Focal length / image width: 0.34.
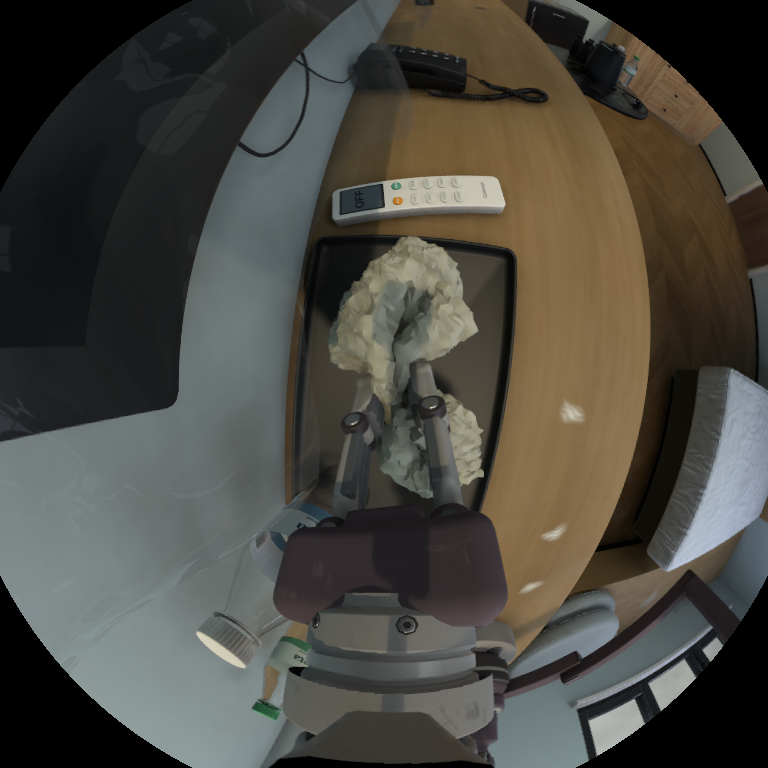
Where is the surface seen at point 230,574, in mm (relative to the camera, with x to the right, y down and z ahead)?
(-151, 187, 174)

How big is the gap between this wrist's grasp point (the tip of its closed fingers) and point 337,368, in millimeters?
144

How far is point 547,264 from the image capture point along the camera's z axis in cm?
21.9

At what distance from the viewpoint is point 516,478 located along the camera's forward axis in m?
0.241

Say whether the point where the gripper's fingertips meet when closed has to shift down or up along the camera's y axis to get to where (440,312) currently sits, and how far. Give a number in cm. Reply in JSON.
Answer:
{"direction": "up", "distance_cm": 4.2}

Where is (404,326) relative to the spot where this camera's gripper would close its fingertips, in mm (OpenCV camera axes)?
(5, -36, 1)

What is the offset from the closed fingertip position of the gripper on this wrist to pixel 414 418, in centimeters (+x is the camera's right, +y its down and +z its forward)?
(0.7, 0.9, -1.7)

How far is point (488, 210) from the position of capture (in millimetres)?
216

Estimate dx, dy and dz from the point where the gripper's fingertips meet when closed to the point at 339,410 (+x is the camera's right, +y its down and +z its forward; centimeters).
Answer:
(-5.2, 2.1, 13.5)

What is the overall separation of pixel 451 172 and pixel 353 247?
0.154 metres

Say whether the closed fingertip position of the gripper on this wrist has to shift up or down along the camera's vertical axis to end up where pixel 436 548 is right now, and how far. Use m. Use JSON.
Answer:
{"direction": "down", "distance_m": 0.028}

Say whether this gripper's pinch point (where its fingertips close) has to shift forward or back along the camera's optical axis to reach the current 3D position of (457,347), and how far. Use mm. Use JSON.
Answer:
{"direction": "forward", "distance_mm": 110}

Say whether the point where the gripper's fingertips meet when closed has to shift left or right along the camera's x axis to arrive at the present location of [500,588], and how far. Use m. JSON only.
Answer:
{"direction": "right", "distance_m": 0.016}

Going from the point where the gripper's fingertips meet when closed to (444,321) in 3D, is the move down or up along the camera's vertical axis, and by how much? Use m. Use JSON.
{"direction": "up", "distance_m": 0.037}

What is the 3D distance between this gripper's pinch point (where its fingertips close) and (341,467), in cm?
5.2

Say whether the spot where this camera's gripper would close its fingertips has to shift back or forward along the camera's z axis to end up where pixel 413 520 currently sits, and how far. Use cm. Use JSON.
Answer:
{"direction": "back", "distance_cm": 7.4}

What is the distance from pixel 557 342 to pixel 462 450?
0.173 metres

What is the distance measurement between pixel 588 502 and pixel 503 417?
0.597ft

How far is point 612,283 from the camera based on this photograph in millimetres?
203

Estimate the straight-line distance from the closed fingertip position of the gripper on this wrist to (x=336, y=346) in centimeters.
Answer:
4.5
